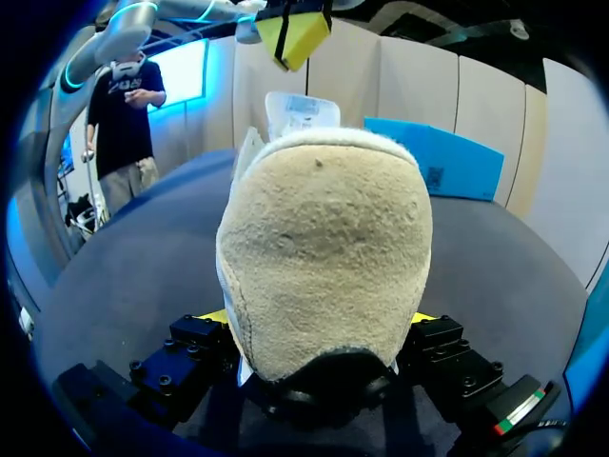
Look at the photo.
Query: Distance of the spot at (217,101) from the lens in millimetres?
Result: 1423 millimetres
Query: Tell me the distance from the camera to the spot at (147,274). [millimetres]
Result: 148 millimetres
Query: How far do you reckon the spot at (217,101) is from the spot at (466,218) in millimetres?
Result: 2078 millimetres
Query: The spot at (466,218) closer than the spot at (193,143)? Yes or no?
Result: yes
Query: Is the spot at (363,105) nearer the camera than the spot at (194,225) is? Yes or no?
Result: no
Query: I'm wondering how far the spot at (194,225) is from the spot at (154,278). [millimetres]
Result: 103 millimetres
